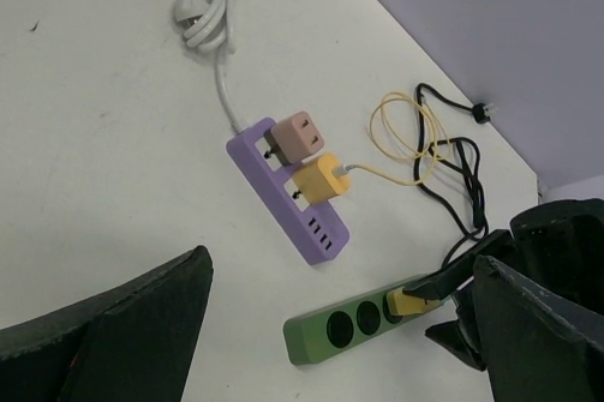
- Is the target, the yellow plug seen at [408, 303], left or right of where the fingers are?
- right
- How much does the wrist need to advance for the fingertips to be even with the yellow plug seen at [408, 303]?
- 17.3 cm
